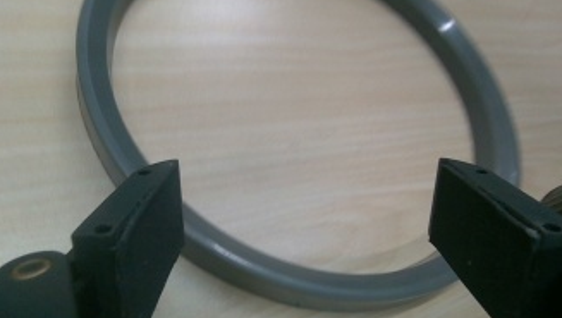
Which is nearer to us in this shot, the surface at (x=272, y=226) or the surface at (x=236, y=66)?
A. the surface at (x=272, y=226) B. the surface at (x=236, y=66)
A
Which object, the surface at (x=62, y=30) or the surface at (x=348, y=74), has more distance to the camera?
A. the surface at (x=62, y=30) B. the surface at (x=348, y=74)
B
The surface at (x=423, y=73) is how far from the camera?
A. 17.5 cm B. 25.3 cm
B
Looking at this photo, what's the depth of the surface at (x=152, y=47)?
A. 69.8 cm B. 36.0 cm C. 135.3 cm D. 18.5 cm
D
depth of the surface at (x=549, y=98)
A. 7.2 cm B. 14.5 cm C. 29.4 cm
C
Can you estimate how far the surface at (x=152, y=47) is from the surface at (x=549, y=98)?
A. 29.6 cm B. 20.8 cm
A
